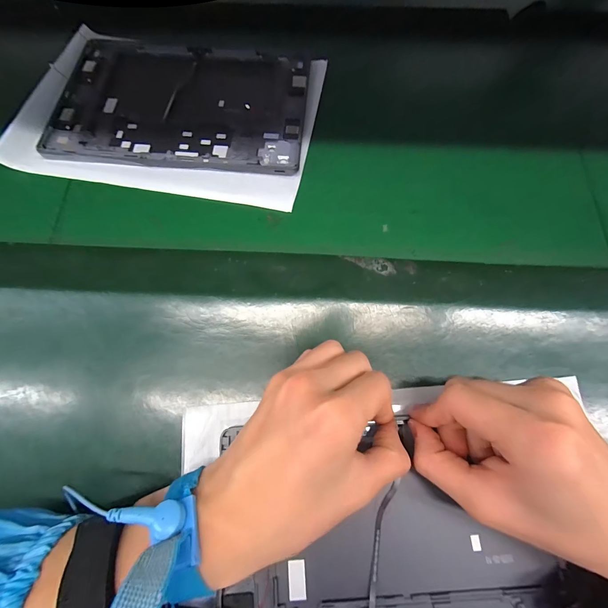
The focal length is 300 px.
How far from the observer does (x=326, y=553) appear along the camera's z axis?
19.2cm

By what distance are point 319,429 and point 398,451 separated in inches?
2.79

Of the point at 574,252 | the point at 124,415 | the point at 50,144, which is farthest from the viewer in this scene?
the point at 50,144

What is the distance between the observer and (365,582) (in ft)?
0.607

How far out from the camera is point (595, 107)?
556 mm

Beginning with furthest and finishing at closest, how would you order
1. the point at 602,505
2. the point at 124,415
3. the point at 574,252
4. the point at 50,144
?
the point at 50,144 > the point at 574,252 > the point at 124,415 > the point at 602,505

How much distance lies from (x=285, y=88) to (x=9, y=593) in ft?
1.390

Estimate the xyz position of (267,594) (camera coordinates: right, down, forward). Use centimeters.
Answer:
(-2.3, 17.9, 18.3)

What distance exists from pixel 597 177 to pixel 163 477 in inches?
18.10

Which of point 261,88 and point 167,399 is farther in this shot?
point 261,88

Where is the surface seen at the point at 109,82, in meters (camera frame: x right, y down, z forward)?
(-0.212, -0.243, 0.324)

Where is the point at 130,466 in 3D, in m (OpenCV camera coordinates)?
(-0.120, 0.113, 0.206)

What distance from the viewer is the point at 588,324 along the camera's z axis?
0.762 feet

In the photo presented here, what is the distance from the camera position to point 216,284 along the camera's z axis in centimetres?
24.3

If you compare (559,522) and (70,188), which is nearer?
(559,522)

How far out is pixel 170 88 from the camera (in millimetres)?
319

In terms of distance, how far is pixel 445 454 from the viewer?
0.589 ft

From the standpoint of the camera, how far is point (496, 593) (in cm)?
18.4

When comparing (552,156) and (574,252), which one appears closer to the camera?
(574,252)

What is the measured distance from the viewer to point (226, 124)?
305 mm

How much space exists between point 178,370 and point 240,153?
0.690 ft

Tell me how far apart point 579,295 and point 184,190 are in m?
0.351

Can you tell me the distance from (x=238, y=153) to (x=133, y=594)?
0.314 m
